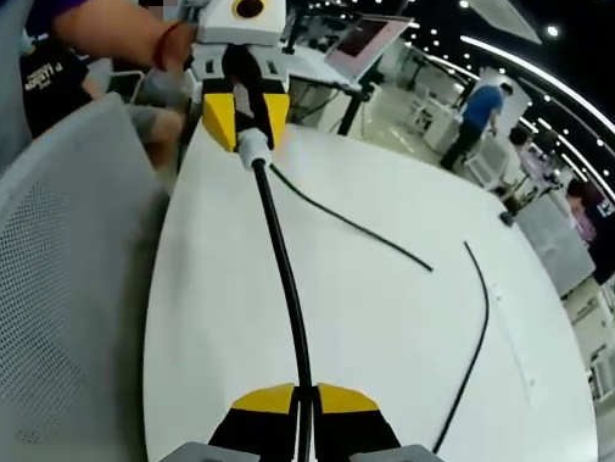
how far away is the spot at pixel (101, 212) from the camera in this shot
about 207mm
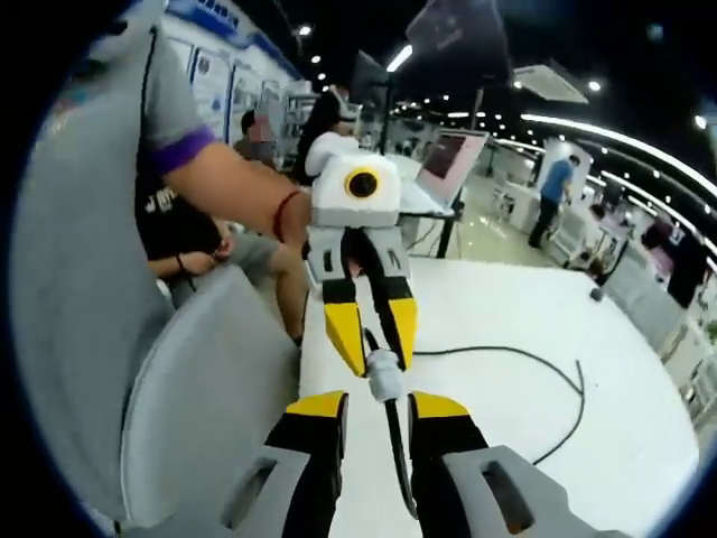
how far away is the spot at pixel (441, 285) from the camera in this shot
about 576mm
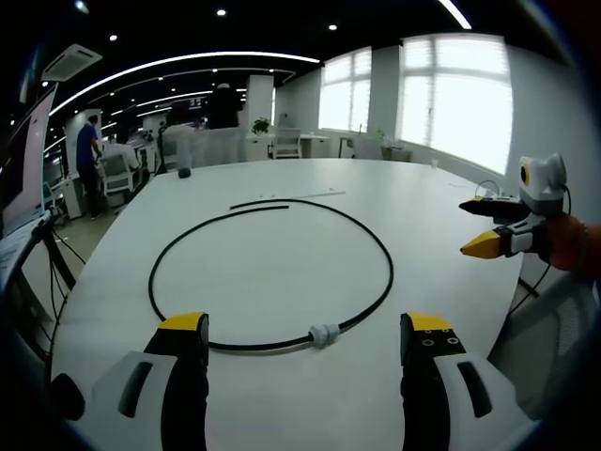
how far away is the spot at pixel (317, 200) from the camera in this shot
about 566mm
